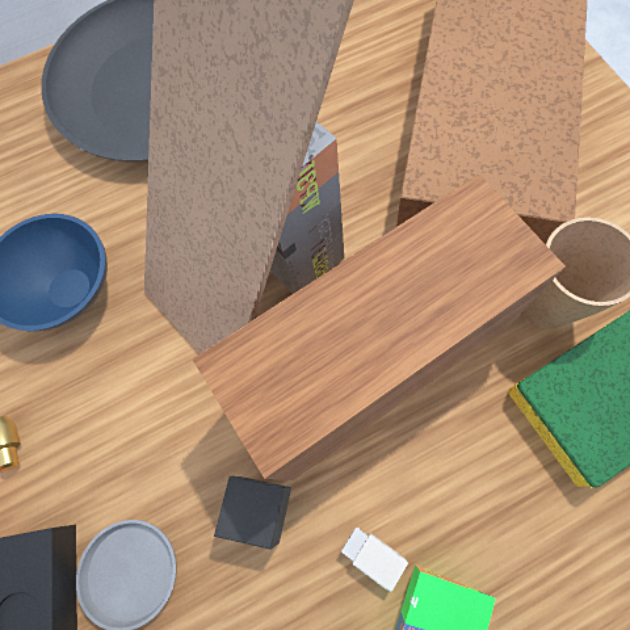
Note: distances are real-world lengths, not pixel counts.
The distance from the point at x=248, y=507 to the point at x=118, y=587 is 10 centimetres.
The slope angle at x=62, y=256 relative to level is 43 degrees.
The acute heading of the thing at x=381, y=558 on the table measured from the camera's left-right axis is 35 degrees.
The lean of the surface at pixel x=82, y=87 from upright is 68 degrees.
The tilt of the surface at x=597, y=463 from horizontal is 0 degrees.
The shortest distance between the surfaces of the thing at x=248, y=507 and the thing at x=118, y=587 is 3 centimetres.
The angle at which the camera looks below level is 71 degrees.
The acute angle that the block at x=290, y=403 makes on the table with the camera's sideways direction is 34 degrees.
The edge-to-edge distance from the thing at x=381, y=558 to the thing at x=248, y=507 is 4 centimetres.
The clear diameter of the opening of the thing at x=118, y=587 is 6 centimetres.
